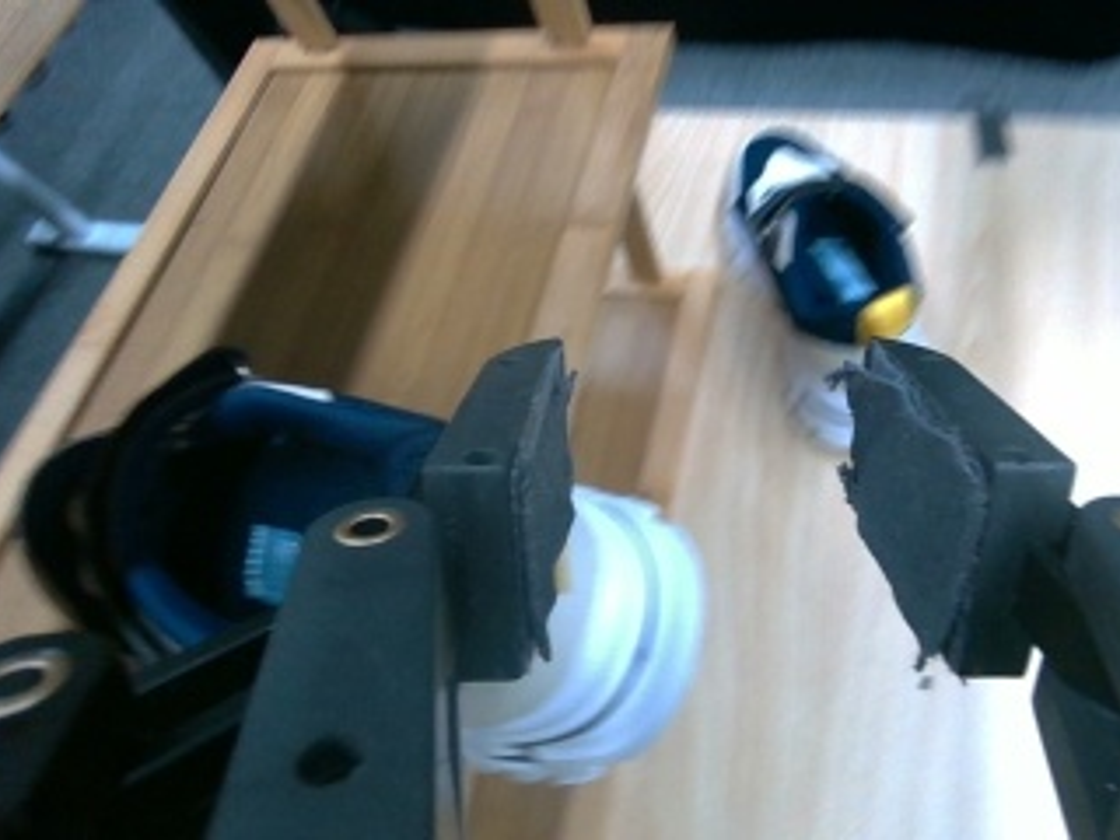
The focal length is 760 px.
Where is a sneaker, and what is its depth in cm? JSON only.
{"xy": [817, 232], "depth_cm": 42.7}
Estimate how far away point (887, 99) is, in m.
1.23
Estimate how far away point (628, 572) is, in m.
0.19
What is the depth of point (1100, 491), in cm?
40.4
